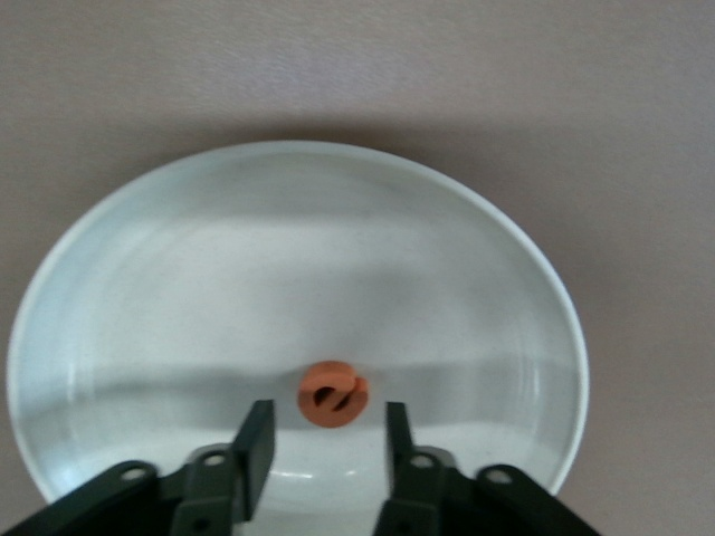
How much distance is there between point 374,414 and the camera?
17.3cm

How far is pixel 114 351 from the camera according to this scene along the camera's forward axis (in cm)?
15.5

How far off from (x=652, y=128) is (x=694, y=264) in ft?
0.182

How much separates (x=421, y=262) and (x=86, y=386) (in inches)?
5.07

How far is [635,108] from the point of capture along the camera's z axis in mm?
143

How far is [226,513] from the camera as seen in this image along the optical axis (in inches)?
3.46

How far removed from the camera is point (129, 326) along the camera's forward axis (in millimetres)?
153

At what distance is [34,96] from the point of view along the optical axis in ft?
0.444

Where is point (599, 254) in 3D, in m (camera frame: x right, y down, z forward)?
(0.089, -0.006, 0.159)

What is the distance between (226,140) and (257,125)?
0.011 meters

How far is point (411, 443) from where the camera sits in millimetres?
129

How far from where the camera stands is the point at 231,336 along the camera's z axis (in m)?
0.159

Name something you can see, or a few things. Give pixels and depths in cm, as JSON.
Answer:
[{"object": "beige plate", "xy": [135, 280], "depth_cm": 14.5}]

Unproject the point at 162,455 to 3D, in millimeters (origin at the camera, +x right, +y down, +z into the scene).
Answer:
(-80, 75, 173)

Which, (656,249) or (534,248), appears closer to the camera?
(534,248)

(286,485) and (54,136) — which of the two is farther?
(286,485)

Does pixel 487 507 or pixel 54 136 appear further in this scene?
pixel 54 136

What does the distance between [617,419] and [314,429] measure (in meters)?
0.129
